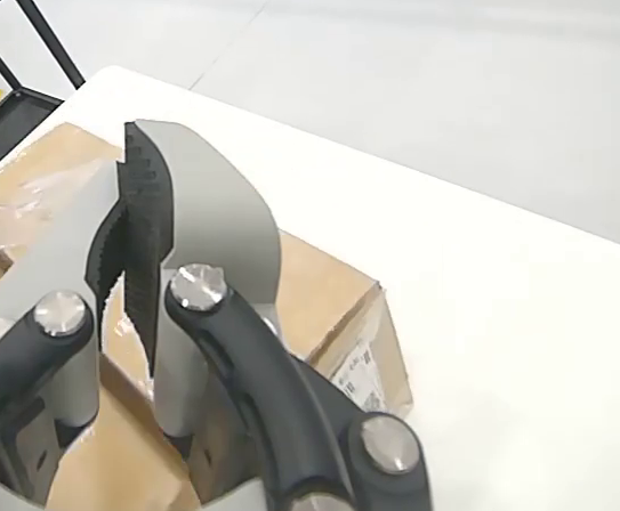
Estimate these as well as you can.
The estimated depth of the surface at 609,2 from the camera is 1427 mm.
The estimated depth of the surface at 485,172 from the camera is 1250 mm.
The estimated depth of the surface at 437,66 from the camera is 1439 mm.
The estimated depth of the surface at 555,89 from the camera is 1323 mm.
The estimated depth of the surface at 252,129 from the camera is 608 mm.
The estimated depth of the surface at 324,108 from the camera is 1457 mm.
